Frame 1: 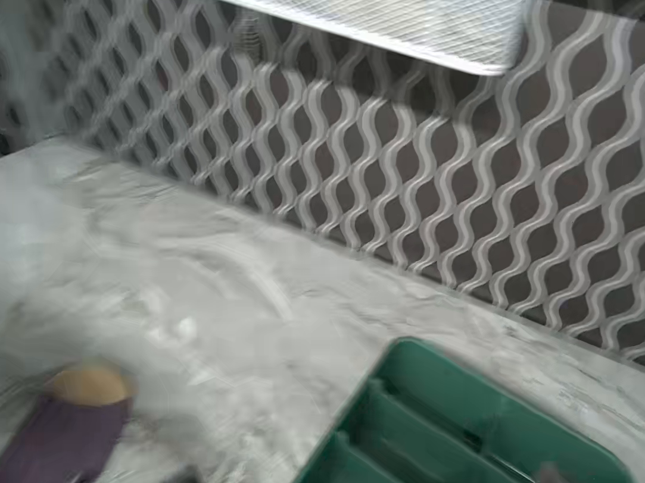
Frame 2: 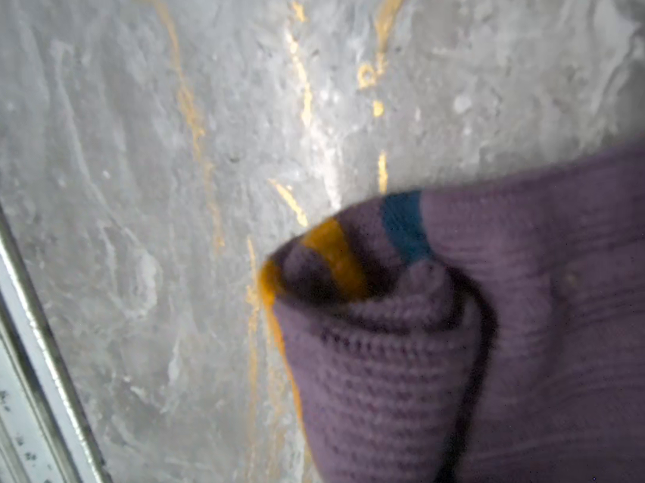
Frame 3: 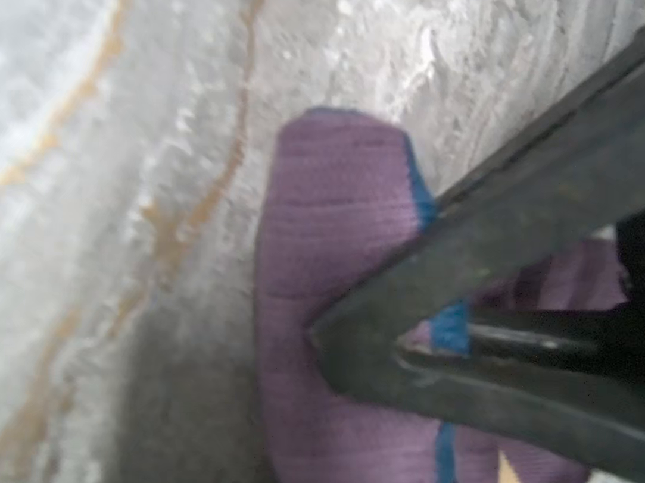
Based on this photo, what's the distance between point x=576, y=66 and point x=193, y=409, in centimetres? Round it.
17 cm
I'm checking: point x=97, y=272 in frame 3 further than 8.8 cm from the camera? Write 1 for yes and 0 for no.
0
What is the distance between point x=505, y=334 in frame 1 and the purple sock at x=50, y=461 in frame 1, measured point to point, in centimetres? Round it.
51 cm
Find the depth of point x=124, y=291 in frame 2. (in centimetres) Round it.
12 cm
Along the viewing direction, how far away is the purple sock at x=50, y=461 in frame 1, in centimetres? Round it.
36 cm
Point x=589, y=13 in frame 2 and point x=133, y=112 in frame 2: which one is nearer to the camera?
point x=589, y=13 in frame 2
